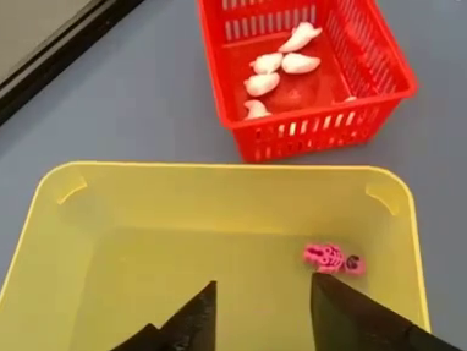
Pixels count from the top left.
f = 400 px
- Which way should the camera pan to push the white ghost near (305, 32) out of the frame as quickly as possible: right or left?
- left
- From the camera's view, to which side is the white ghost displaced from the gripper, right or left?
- right
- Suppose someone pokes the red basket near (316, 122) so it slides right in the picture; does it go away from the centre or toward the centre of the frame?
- away from the centre
